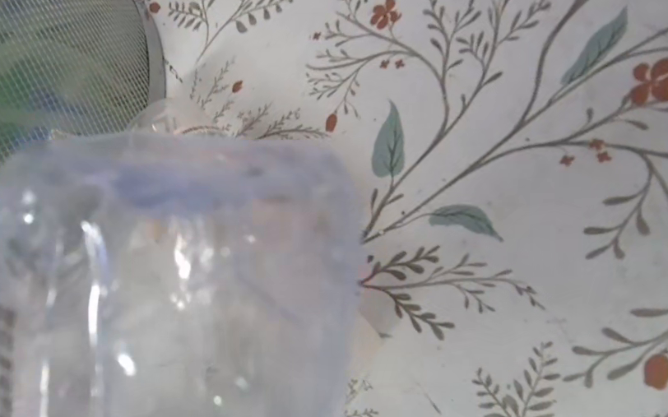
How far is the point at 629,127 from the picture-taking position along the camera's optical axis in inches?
9.61

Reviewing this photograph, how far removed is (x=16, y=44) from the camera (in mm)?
230

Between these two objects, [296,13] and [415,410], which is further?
[296,13]

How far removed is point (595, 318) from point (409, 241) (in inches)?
2.72

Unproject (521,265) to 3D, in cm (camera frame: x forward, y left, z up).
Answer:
(24.6, -6.7, -2.2)

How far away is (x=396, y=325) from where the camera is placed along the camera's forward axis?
10.12 inches

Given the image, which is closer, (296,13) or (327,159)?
(327,159)

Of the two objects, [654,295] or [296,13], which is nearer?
[654,295]

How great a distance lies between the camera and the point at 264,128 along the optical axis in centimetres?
30.0

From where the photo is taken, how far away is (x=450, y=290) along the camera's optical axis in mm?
253

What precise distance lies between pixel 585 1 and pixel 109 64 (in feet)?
0.699

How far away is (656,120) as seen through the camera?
242 millimetres

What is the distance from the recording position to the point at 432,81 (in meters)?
0.273

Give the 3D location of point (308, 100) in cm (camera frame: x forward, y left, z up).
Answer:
(29.4, 1.5, 5.1)

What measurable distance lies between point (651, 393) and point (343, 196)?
0.126m

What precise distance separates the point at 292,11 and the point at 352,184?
0.319 ft

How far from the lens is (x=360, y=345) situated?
0.260m
